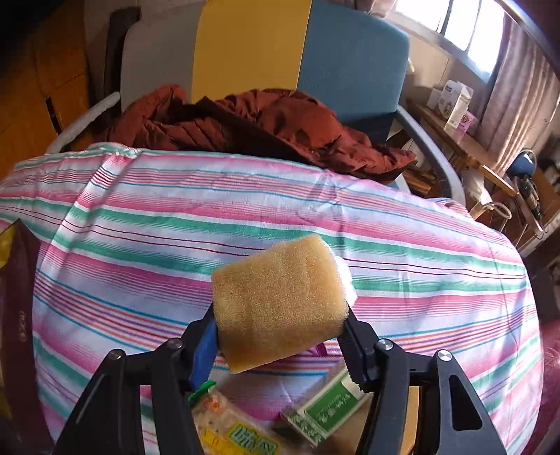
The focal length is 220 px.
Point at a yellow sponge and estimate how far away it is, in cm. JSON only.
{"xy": [278, 301], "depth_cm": 10.4}
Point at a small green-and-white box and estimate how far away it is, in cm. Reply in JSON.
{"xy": [324, 408], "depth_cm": 10.9}
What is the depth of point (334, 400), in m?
0.11
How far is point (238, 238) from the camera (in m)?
0.20
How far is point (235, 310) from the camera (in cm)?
10.3
